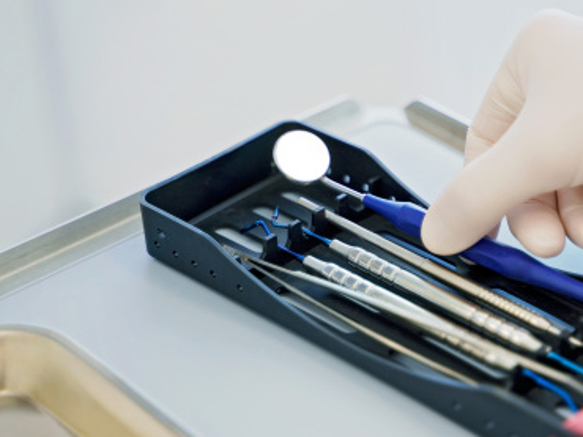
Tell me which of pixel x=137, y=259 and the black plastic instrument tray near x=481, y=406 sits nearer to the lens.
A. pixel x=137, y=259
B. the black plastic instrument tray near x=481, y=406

B

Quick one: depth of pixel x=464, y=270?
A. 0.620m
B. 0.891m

A

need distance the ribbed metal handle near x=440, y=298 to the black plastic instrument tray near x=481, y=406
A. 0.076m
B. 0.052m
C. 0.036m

B

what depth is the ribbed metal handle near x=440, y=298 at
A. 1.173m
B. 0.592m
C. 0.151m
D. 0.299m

B

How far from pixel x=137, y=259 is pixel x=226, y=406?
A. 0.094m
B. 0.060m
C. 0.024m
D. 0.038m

A

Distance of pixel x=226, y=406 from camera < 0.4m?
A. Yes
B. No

B

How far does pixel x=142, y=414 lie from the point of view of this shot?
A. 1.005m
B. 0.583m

B

